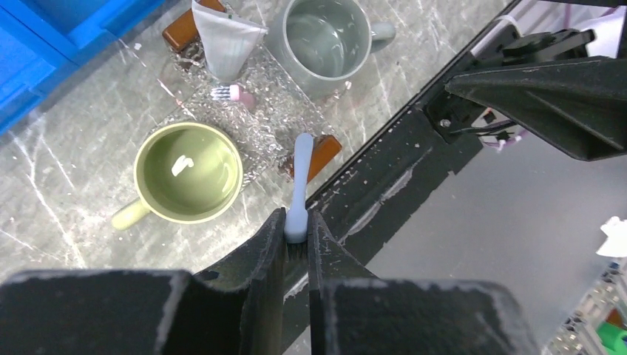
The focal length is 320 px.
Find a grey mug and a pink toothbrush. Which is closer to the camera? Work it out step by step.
Grey mug: pixel (323, 38), depth ≈ 39.3 cm
Pink toothbrush: pixel (231, 92), depth ≈ 33.1 cm
Comparison: 33.1 < 39.3
Closer to the camera: pink toothbrush
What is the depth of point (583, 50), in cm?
32.3
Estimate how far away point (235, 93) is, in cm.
32.9
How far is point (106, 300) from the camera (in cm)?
3.2
